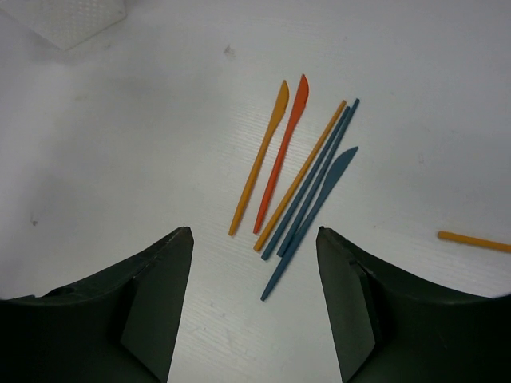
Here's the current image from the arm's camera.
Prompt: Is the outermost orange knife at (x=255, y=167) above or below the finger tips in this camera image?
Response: above

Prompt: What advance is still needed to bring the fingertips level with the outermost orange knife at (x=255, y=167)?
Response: 16.9 cm

